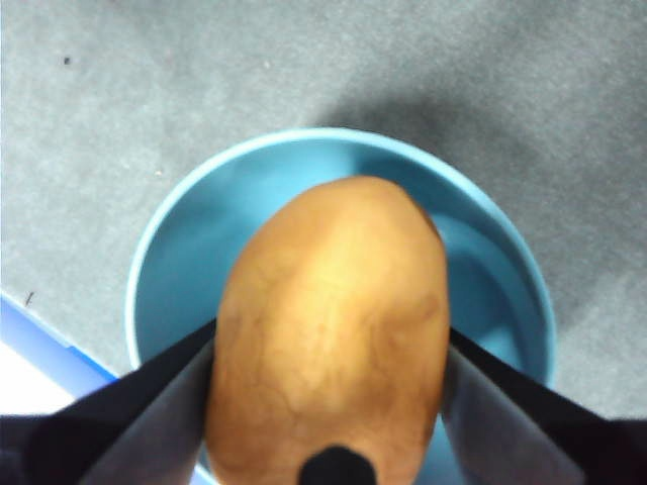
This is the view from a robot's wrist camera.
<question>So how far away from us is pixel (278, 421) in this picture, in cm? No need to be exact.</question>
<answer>It's roughly 8 cm from the lens.</answer>
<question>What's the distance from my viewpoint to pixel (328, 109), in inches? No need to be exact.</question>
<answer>It's 6 in away.</answer>
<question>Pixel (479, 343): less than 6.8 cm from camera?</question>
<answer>no</answer>
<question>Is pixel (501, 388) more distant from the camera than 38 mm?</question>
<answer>yes</answer>
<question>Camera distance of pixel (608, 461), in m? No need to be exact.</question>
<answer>Around 0.06 m.</answer>
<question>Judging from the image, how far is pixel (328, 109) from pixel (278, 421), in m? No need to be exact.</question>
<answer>Just about 0.11 m.</answer>
